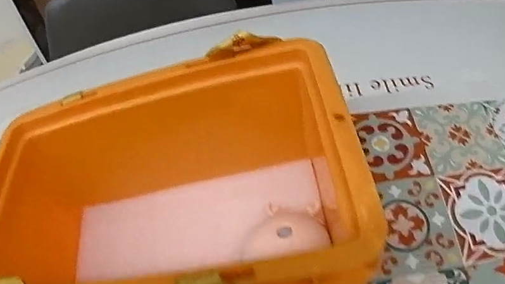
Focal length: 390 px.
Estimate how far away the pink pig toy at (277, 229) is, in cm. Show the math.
Physical span ≈ 6.0 cm
Edges: (249, 234), (321, 223)
Span in pixels = √((321 - 249)² + (234 - 223)²) = 73 px
Depth = focal length · physical span / span in pixels = 390 · 6.0 / 73 = 32.1 cm
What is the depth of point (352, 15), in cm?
57.1
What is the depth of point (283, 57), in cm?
29.4
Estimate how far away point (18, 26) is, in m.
1.31
